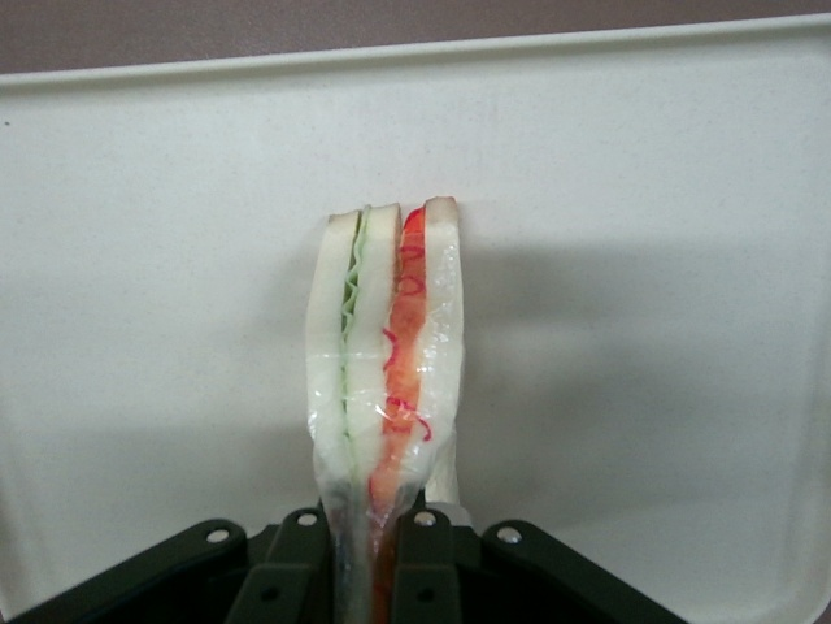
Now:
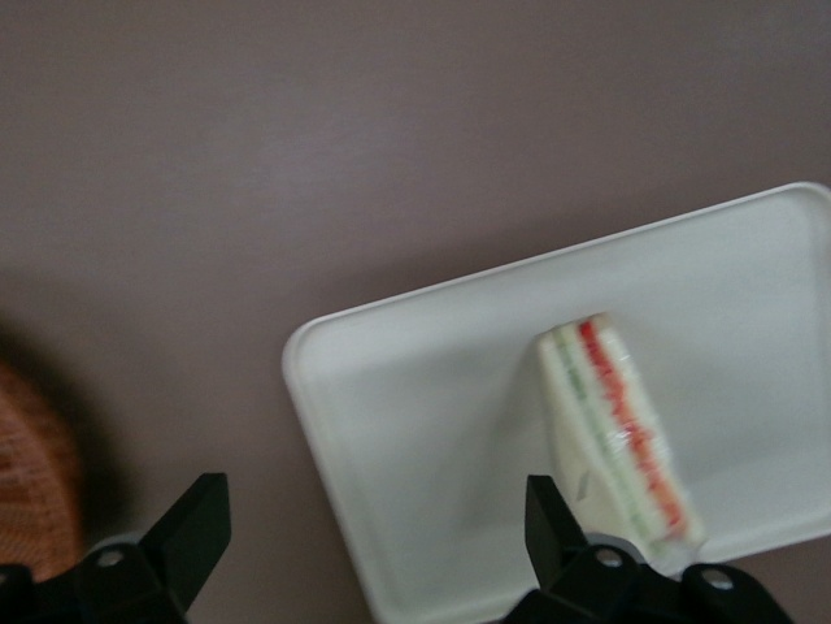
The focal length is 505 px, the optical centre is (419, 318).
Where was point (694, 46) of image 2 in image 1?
out of view
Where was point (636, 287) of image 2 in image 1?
[516, 170]
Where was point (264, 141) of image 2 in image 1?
out of view
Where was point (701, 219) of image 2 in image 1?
[655, 63]
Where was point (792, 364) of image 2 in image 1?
[756, 368]
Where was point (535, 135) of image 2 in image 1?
out of view
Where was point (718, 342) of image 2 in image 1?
[641, 303]
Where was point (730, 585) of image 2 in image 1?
on the gripper
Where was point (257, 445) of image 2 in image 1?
out of view
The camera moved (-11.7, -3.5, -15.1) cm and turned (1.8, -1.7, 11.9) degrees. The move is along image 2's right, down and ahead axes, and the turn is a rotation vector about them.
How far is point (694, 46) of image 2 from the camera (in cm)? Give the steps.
In image 1: out of view, so can't triangulate
Depth ≈ 30.6 cm
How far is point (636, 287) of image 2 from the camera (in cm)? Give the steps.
In image 1: (516, 170)
Lens distortion: small
Corrected for the turn = (516, 170) rotated by (-1.8, 1.7, -11.9) degrees = (500, 168)
Parallax in x = 500 - 636 = -136 px
Pixels from centre = 500 - 419 = 81 px
Depth = (focal length × move right - pixels from centre × move ahead) / parallax = (505 × (-11.7) - 81 × (-15.1)) / (-136) = (-5908.5 - (-1223.1)) / (-136) = -4685.4 / (-136) = 34.5 cm
